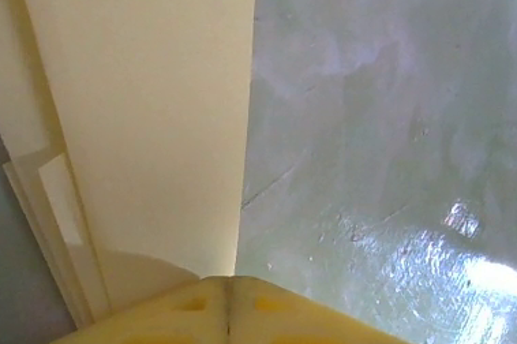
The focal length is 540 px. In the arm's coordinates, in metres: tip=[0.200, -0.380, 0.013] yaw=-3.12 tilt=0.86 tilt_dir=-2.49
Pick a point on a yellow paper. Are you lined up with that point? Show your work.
Yellow paper: at (141, 23)
Spot straight below the gripper: (228, 272)
Gap right in the image ≈ -0.021 m
Gap up in the image ≈ 0.042 m
Image right, in the arm's axes = (cos(yaw), sin(yaw)) = (cos(-3.12), sin(-3.12)) = (-1.000, -0.022)
Image up, in the arm's axes = (-sin(yaw), cos(yaw)) = (0.022, -1.000)
Move = gap right * image right + gap up * image up = -0.021 * (-1.000, -0.022) + 0.042 * (0.022, -1.000) = (0.022, -0.042) m
Goal = tip + move = (0.200, -0.380) + (0.022, -0.042) = (0.222, -0.422) m
Length of the move = sqrt(0.022^2 + (-0.042)^2) = 0.047 m
Lined up (within 0.02 m)? 0.047 >= 0.02, so no
